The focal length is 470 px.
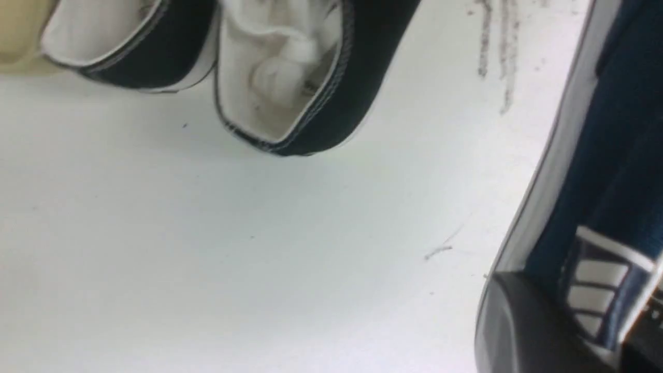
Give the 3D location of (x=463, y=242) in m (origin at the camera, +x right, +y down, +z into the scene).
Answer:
(0.070, 0.027, 0.269)

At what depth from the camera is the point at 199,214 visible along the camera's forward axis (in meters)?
0.292

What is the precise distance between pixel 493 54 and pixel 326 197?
120 mm

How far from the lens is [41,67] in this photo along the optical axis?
0.262 metres

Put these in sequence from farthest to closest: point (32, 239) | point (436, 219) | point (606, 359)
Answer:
point (32, 239)
point (436, 219)
point (606, 359)

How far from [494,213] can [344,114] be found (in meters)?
0.108

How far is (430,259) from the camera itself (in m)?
0.274

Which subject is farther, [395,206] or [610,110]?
[395,206]

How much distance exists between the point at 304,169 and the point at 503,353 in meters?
0.202

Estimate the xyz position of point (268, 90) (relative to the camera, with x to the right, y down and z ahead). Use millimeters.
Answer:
(-36, -51, 230)

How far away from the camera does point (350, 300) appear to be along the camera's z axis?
0.287 meters

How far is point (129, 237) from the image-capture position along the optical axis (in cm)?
30.3

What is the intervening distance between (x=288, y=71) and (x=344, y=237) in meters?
0.105

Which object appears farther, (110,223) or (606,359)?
(110,223)

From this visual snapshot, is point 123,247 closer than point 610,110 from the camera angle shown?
No

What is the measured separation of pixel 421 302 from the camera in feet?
0.920

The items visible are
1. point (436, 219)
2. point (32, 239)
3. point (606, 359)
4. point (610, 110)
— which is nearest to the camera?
point (606, 359)

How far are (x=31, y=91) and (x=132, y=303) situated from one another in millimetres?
148

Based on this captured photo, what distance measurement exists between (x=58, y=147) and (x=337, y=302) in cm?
20.1

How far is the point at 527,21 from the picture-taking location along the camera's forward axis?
242mm

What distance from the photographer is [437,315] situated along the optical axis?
281 millimetres

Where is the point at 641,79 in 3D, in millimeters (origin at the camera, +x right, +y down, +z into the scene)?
(61, -24, 96)

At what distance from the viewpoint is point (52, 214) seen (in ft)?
1.013
